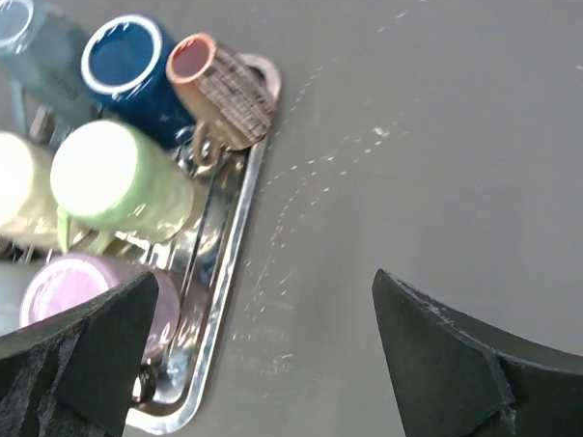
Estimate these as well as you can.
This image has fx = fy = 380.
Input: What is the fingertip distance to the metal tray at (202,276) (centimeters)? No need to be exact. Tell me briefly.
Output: 20 cm in a straight line.
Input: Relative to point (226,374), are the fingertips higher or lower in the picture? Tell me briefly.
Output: In the picture, the fingertips appear higher than point (226,374).
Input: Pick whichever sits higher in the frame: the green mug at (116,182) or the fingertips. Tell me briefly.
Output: In the frame, the green mug at (116,182) appears higher than the fingertips.
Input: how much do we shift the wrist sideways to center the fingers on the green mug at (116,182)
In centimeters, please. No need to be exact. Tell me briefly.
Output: Close to 11 cm left.
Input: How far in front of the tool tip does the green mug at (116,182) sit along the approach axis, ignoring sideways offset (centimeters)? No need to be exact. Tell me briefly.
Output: 12 cm along the approach axis.
